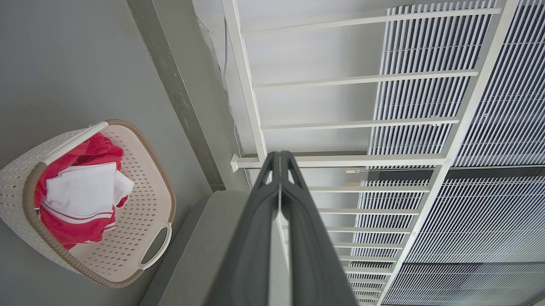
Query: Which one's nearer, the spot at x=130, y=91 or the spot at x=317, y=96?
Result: The spot at x=130, y=91
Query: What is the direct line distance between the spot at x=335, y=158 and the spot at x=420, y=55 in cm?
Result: About 51.6 centimetres
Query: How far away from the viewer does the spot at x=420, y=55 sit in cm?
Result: About 68.9 centimetres
